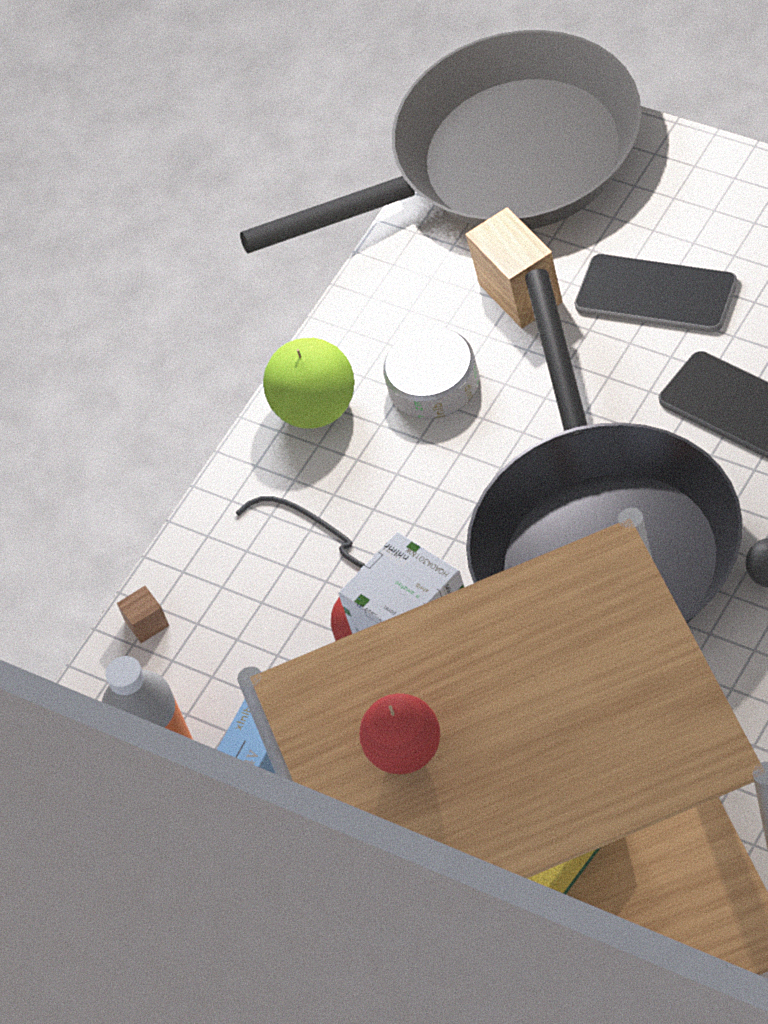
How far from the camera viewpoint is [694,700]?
2495 millimetres

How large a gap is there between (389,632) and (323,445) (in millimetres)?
511

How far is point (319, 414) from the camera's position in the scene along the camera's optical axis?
119.48 inches

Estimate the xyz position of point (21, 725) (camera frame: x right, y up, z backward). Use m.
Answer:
(-0.252, -0.148, -2.338)

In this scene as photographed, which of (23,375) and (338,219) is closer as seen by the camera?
(338,219)

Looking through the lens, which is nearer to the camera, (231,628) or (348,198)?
(231,628)

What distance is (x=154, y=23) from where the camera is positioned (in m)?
4.571

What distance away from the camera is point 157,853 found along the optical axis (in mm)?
2401

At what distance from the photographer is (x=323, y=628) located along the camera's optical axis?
9.672 ft

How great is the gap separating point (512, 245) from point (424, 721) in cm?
72.0

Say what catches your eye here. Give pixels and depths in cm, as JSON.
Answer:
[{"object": "phone", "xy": [656, 292], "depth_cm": 308.7}]

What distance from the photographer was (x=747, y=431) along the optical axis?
9.762 ft

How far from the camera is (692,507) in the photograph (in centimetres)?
294.4

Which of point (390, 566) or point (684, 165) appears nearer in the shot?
point (390, 566)

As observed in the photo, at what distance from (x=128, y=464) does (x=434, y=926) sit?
1.960 metres

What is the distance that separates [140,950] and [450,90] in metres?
1.036

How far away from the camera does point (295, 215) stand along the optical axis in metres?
3.148

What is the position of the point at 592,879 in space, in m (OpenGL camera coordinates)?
(0.170, -0.300, -2.745)
